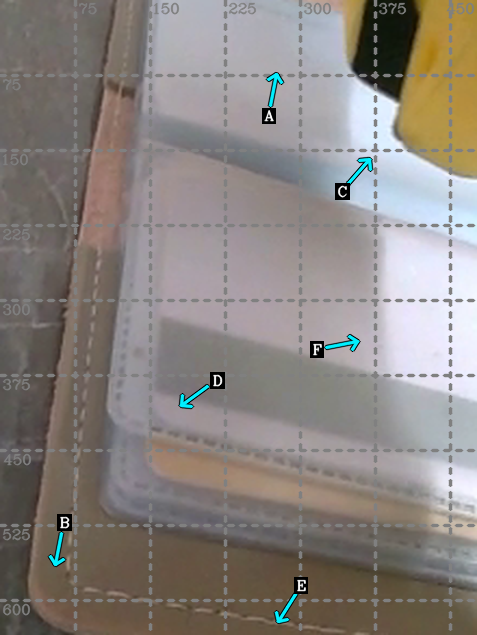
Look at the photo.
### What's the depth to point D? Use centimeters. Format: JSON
{"answer_cm": 10.3}

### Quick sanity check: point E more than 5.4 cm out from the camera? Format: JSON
{"answer": true}

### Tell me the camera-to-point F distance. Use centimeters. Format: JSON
{"answer_cm": 12.4}

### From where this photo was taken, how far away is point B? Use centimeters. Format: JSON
{"answer_cm": 8.6}

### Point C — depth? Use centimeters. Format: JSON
{"answer_cm": 16.6}

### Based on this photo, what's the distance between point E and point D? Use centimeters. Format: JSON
{"answer_cm": 2.8}

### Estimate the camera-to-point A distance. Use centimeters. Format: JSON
{"answer_cm": 18.2}

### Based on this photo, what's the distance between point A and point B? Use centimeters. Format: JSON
{"answer_cm": 12.4}

